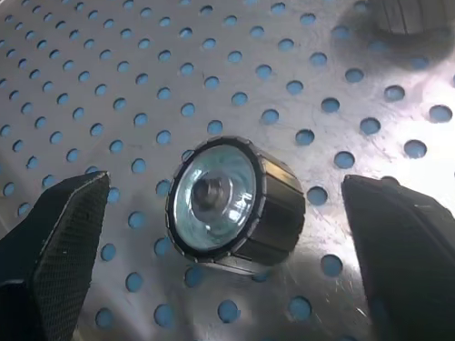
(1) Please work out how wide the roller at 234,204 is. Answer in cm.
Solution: 4
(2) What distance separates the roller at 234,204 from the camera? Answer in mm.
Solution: 93
